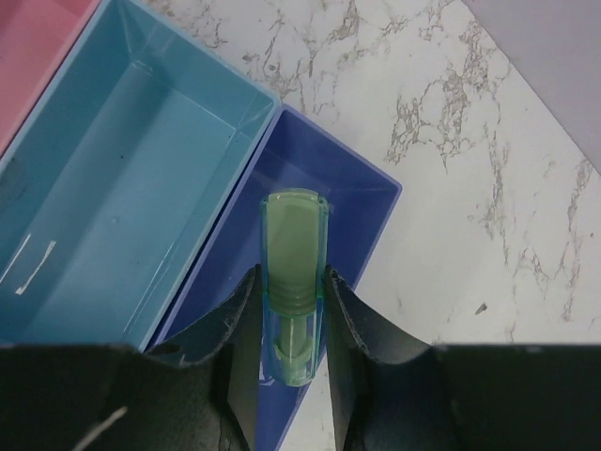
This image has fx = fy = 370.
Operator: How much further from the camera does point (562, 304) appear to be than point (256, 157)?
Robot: 18.1 cm.
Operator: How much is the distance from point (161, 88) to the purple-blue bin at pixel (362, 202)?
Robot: 12.8 cm.
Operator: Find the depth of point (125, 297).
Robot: 20.4 cm.
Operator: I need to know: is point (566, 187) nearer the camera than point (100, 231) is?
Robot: Nope.
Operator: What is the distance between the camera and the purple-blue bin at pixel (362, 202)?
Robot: 20.5 cm.
